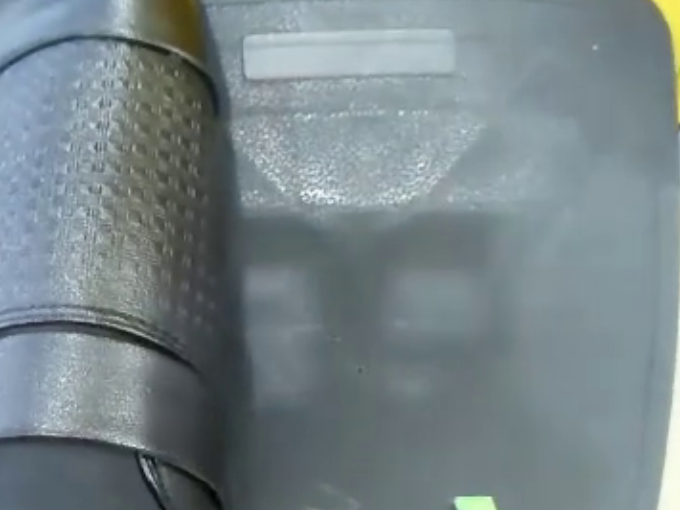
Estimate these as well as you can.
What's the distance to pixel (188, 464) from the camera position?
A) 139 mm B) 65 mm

A

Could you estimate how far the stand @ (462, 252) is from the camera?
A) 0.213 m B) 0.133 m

A

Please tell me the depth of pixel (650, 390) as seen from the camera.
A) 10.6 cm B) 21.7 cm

B

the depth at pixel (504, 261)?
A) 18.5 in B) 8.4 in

B

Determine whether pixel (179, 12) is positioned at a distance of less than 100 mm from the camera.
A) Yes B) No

B

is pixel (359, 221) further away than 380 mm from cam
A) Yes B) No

B

